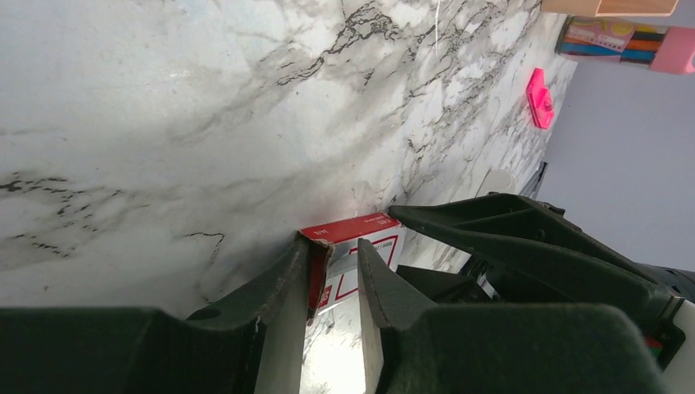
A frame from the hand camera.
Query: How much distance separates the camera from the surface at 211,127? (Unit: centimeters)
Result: about 10 cm
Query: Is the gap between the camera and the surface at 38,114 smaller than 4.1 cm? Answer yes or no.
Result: no
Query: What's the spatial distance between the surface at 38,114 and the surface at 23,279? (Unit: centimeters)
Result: about 4 cm
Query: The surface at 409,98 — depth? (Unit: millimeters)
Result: about 178 mm
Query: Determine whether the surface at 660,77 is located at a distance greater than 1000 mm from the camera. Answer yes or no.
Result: no
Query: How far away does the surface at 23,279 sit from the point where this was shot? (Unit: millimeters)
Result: about 74 mm
